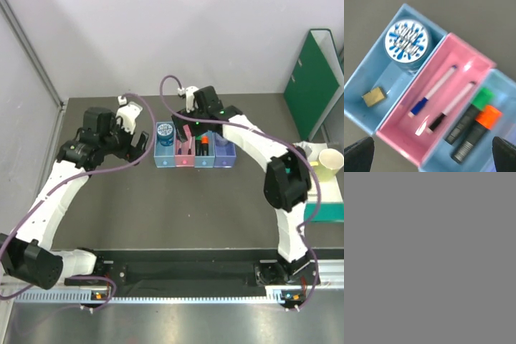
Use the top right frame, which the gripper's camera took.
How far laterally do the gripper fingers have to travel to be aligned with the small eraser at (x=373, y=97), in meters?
0.102 meters left.
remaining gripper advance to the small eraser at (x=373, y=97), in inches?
5.9 inches.
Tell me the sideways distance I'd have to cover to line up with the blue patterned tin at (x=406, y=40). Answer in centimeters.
3.7 centimeters left.
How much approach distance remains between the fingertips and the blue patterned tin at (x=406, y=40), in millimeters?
166 millimeters.
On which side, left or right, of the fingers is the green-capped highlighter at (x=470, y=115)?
Right.
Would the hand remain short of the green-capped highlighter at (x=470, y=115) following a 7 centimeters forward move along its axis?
Yes.
